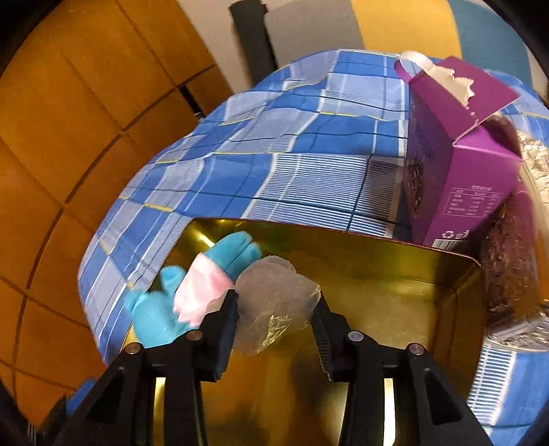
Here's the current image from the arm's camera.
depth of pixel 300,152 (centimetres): 29
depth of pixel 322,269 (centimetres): 19
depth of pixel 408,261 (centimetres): 13
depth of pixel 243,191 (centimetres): 30
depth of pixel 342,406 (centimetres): 12
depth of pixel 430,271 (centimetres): 13
